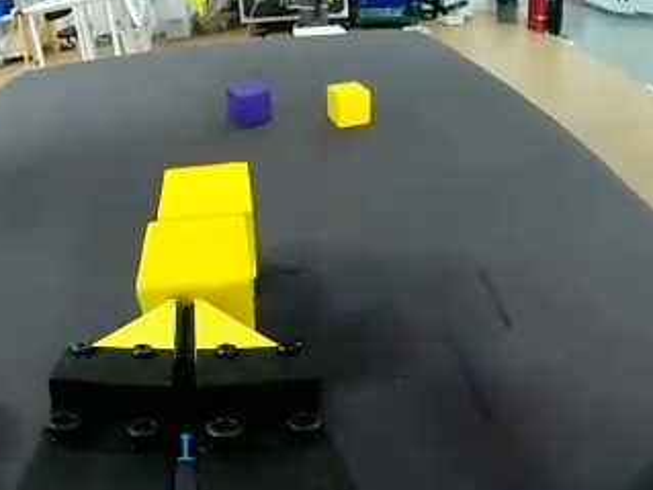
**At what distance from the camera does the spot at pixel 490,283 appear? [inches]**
It's about 8.9 in away.

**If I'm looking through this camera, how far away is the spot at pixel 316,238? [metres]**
Approximately 0.256 m.

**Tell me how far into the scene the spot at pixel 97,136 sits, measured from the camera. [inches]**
Estimated at 13.9 in.

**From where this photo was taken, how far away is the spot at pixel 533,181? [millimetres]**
Maybe 303 mm.

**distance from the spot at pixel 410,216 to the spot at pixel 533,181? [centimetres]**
Somewhere around 11.3 cm.

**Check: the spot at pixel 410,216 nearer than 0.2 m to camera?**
no

